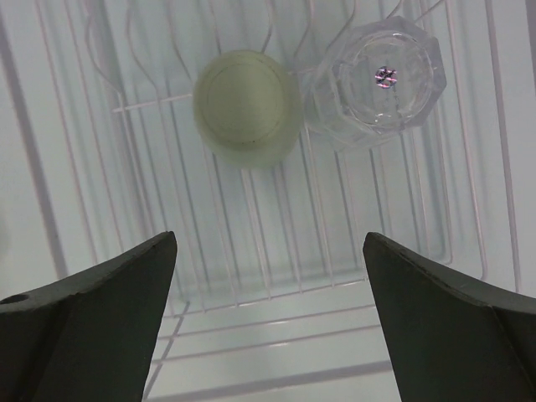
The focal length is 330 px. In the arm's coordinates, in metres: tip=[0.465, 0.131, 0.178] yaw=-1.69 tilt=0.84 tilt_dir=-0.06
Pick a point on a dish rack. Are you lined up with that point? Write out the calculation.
Dish rack: pixel (270, 239)
Where the gripper would land if it went straight down: (282, 212)
Error right in the picture ≈ -0.011 m
Error up in the picture ≈ -0.025 m
Picture right, in the arm's axes = (cos(yaw), sin(yaw)) = (cos(-1.69), sin(-1.69)) = (-0.119, -0.993)
Picture up, in the arm's axes = (-sin(yaw), cos(yaw)) = (0.993, -0.119)
Move = error right × picture right + error up × picture up = -0.011 × (-0.119, -0.993) + (-0.025) × (0.993, -0.119) = (-0.024, 0.014) m
Target = tip + move = (0.465, 0.131) + (-0.024, 0.014) = (0.441, 0.145) m
Length of the move = √((-0.024)² + 0.014²) = 0.028 m
Lined up (within 0.02 m)? 0.028 ≥ 0.02, so no
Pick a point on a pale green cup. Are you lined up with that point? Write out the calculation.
Pale green cup: pixel (248, 115)
Where the gripper would land if it went straight down: (282, 212)
Error right in the picture ≈ -0.012 m
Error up in the picture ≈ 0.062 m
Picture right, in the arm's axes = (cos(yaw), sin(yaw)) = (cos(-1.69), sin(-1.69)) = (-0.119, -0.993)
Picture up, in the arm's axes = (-sin(yaw), cos(yaw)) = (0.993, -0.119)
Move = error right × picture right + error up × picture up = -0.012 × (-0.119, -0.993) + 0.062 × (0.993, -0.119) = (0.063, 0.005) m
Target = tip + move = (0.465, 0.131) + (0.063, 0.005) = (0.528, 0.136) m
Length of the move = √(0.063² + 0.005²) = 0.063 m
Lined up (within 0.02 m)? 0.063 ≥ 0.02, so no
